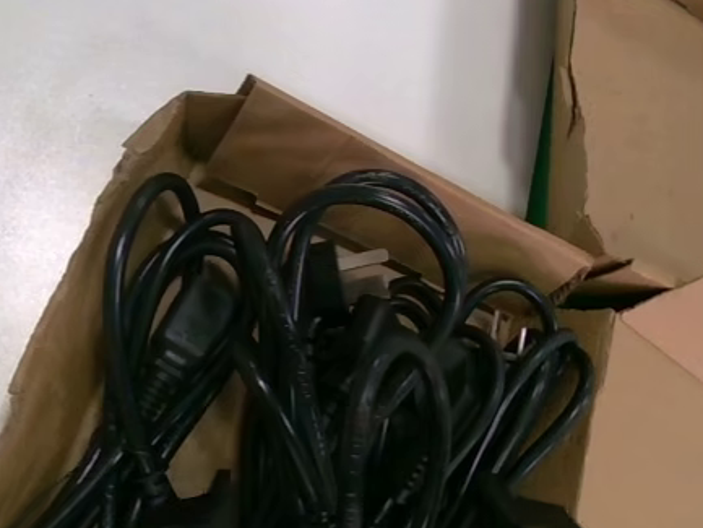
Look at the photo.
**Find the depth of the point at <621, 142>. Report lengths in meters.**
About 0.386 m.

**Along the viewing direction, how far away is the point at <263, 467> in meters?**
About 0.226 m.

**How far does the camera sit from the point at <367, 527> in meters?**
About 0.217 m.

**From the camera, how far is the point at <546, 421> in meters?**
About 0.269 m.

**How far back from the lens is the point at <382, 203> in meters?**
About 0.232 m.

